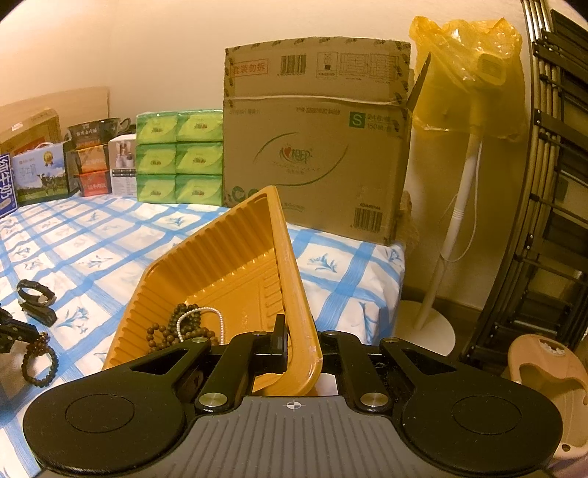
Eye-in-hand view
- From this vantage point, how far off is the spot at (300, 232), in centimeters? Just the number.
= 54.4
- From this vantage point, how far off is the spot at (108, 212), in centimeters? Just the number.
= 60.2
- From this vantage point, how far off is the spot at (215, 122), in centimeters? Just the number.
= 58.9
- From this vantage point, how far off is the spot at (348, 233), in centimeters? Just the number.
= 54.6
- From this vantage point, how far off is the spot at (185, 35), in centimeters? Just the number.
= 100.9
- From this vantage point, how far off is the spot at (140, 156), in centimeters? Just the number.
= 62.7
